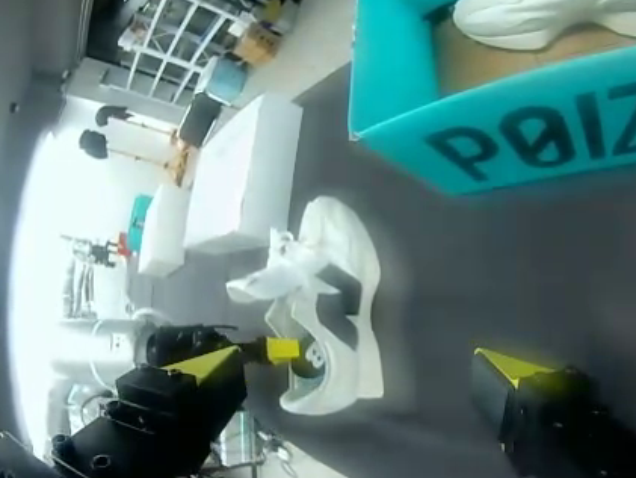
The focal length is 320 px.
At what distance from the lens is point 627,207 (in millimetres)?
178

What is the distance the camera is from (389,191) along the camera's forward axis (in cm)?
41.2

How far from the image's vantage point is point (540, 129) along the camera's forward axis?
0.578 ft

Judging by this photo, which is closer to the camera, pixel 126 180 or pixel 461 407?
pixel 461 407

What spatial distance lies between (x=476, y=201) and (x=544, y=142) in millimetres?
124

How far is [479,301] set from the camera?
0.288 m

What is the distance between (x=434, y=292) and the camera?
0.334 meters

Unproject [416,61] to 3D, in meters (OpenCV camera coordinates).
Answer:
(0.114, -0.219, 0.334)

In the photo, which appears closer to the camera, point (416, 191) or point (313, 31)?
point (416, 191)

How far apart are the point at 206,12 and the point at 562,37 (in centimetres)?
410.6

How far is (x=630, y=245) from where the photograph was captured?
6.82 inches

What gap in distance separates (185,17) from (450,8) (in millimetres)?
4144

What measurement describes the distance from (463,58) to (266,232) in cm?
42.1

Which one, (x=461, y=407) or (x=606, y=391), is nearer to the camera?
(x=606, y=391)

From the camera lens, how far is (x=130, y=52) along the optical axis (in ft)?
11.782

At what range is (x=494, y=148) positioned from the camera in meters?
0.217

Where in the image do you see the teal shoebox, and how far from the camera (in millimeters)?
(598,127), 150 millimeters

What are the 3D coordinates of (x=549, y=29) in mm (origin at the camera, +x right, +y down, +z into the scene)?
(241, -232, 222)

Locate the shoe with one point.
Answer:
(340, 268)
